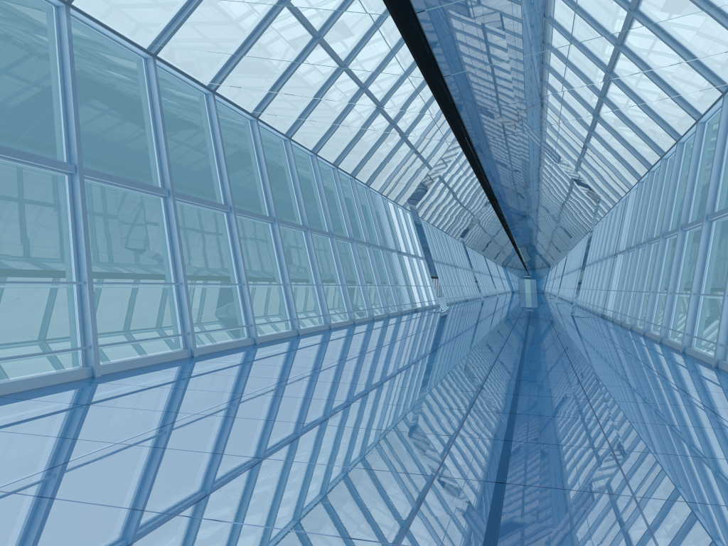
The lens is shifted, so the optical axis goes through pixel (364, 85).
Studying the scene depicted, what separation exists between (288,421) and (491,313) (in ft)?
65.3

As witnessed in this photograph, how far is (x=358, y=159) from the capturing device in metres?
16.4

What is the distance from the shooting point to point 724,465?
3623 millimetres

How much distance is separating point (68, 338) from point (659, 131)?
134 ft

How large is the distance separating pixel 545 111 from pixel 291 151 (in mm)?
7174

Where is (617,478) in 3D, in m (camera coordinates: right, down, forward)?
(1.40, 2.17, 3.32)

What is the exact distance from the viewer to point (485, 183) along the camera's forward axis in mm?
16743

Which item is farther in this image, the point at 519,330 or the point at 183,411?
the point at 519,330

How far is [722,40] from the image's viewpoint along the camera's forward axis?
8345mm

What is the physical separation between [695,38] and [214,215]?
106 feet

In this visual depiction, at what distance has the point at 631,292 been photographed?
17.5 m

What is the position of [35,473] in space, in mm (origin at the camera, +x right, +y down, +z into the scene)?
(-1742, 2058, 3189)

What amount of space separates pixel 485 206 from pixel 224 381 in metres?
15.8

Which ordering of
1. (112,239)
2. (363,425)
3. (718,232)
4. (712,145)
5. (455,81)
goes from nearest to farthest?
(363,425) < (455,81) < (718,232) < (712,145) < (112,239)

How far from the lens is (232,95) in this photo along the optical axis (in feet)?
38.2

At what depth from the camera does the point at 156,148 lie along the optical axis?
9.28m

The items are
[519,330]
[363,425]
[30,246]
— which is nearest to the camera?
[363,425]

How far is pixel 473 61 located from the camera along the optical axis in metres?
7.46

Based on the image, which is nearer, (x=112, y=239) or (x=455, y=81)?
(x=455, y=81)

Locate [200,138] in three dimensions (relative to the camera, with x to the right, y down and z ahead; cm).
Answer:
(-1106, 363, 4081)

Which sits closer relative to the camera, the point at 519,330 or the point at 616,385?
the point at 616,385

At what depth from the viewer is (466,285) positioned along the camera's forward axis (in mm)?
41072

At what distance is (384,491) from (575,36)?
5555mm
